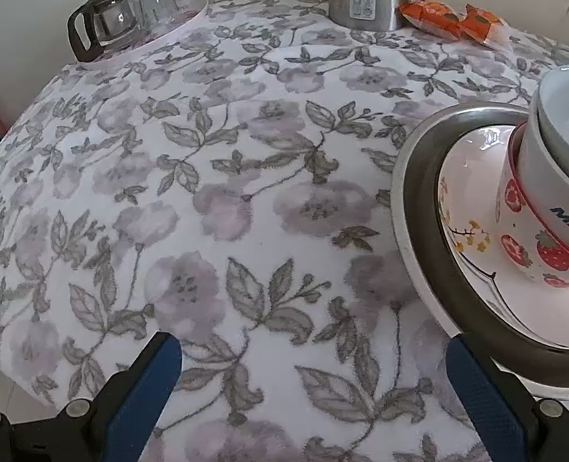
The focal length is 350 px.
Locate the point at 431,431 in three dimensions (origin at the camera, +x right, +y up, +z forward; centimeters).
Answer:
(9.0, -12.6, 17.5)

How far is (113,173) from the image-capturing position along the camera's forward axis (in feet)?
1.080

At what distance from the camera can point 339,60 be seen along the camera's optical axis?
38.4 centimetres

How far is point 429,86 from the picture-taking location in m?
0.344

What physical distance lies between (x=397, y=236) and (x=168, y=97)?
1.093ft

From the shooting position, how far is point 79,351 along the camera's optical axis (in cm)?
23.2

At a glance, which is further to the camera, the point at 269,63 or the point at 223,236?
the point at 269,63

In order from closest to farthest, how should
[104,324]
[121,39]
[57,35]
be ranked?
[104,324], [121,39], [57,35]

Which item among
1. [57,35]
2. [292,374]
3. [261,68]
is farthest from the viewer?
[57,35]

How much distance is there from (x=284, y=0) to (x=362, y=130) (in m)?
0.391

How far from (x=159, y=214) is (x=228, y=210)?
0.211 feet

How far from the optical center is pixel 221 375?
21.4 centimetres

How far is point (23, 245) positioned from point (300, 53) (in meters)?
0.401

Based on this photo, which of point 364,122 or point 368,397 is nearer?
point 368,397

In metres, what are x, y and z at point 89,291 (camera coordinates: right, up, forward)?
(-0.169, -0.050, 0.260)

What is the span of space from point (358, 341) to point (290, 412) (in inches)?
2.57

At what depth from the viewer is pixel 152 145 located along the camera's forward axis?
34.1cm

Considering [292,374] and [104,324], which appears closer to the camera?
[292,374]

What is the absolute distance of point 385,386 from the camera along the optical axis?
0.196 m

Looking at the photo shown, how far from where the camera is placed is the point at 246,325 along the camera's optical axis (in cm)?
23.1

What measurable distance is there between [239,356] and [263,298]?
4.4cm

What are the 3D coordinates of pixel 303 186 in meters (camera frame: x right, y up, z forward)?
(0.015, 0.037, 0.287)

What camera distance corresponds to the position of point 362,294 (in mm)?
232
